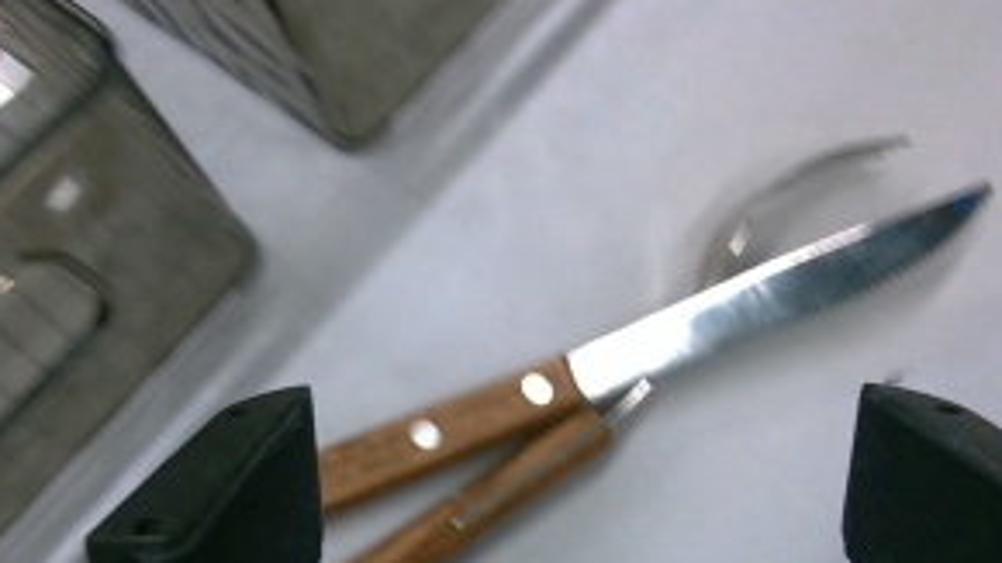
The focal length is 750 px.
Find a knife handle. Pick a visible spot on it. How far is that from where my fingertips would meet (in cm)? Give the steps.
Where the fingertips would meet: at (588, 426), depth ≈ 11.4 cm
Knife handle: at (513, 405), depth ≈ 17.2 cm
Forward = object depth − fingertip depth = 17.2 − 11.4 = 5.8 cm
Right of the fingertips ≈ -1.2 cm
Down from the fingertips ≈ -0.1 cm
Distance = √(forward² + right² + down²) = √(5.8² + (-1.2)² + (-0.1)²) = 5.9 cm
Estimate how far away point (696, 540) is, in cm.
17.6
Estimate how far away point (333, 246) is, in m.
0.20
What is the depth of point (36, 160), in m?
0.12
